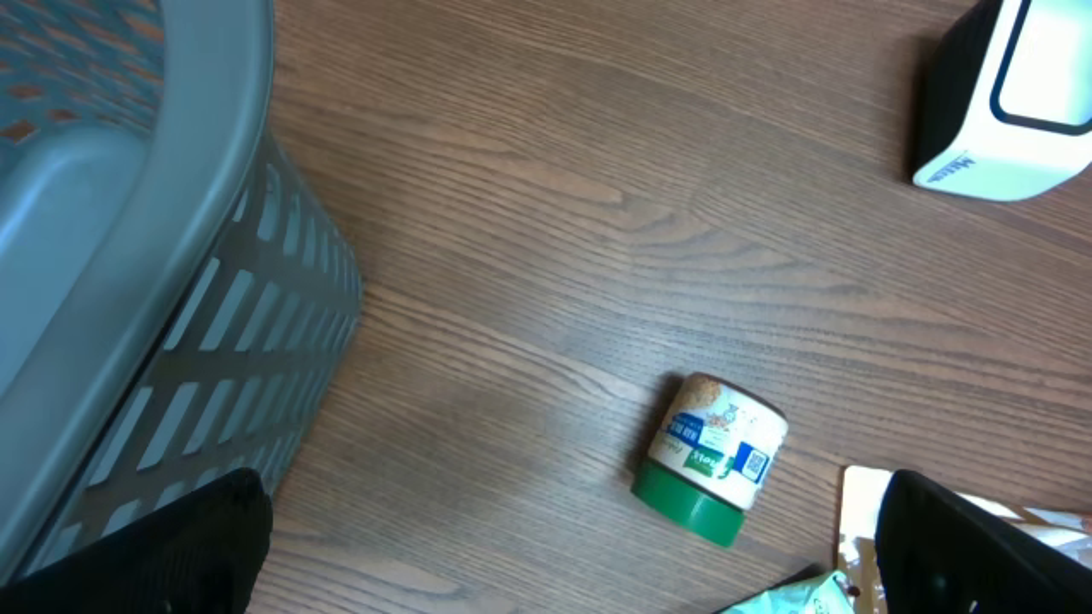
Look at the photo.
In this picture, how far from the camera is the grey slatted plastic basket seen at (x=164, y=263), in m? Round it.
Around 0.10 m.
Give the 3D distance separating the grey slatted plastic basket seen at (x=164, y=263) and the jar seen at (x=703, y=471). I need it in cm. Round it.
That's roughly 28 cm.
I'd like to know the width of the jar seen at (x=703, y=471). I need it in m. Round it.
Around 0.06 m across.
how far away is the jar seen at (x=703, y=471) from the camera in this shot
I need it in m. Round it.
Its depth is about 0.31 m.
